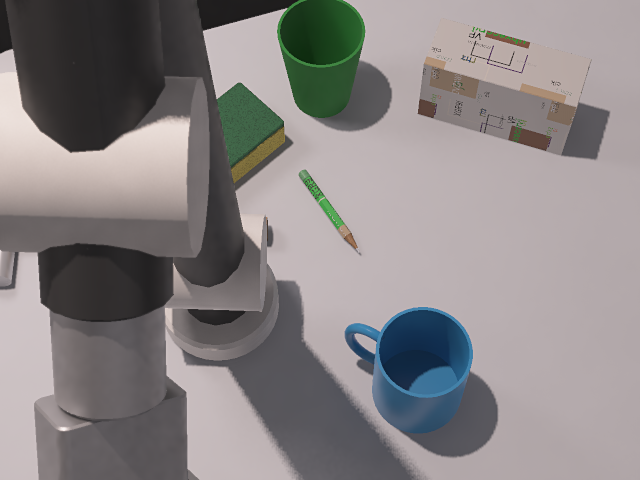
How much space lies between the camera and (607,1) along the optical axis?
1.385 meters

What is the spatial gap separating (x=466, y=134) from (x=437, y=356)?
0.263 m

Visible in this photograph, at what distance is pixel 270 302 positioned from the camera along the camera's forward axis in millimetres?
1178

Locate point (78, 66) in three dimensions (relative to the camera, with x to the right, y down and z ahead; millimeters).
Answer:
(-107, -77, 531)

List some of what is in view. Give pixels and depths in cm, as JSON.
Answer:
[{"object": "box", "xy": [502, 85], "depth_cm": 121.9}, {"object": "mug", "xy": [416, 366], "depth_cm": 118.0}]

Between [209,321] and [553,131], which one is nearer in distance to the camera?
[209,321]

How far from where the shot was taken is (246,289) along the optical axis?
1080mm

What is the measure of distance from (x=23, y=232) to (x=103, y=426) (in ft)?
0.383

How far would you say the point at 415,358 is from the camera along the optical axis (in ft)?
3.885

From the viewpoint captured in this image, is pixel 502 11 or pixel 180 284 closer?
pixel 180 284

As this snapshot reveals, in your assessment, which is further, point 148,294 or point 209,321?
point 209,321

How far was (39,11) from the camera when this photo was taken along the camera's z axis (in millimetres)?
519

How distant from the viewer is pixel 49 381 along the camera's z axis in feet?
3.871

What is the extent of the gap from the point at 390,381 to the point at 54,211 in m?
0.556

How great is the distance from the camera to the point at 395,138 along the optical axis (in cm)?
130.3

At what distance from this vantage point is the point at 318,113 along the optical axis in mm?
1306

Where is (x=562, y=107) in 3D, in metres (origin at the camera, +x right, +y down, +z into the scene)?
(0.246, -0.134, 1.216)
